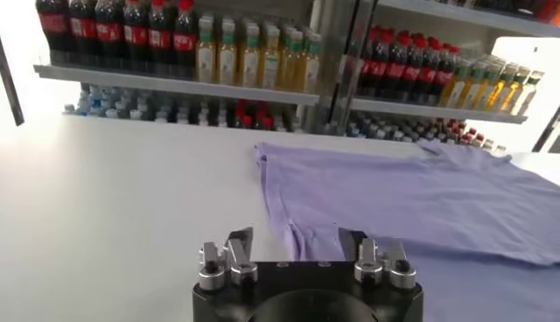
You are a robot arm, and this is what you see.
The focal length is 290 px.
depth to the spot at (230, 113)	115.4 centimeters
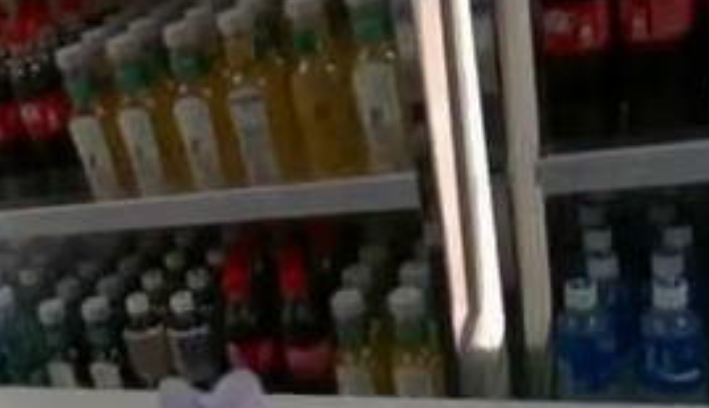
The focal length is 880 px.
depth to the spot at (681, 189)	109.1 centimeters
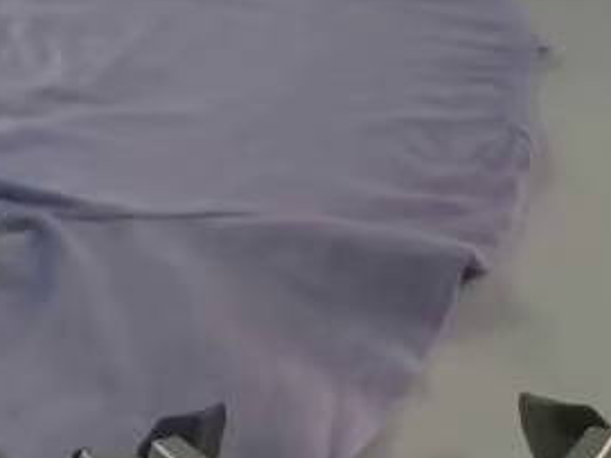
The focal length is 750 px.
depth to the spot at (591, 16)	55.0 centimeters
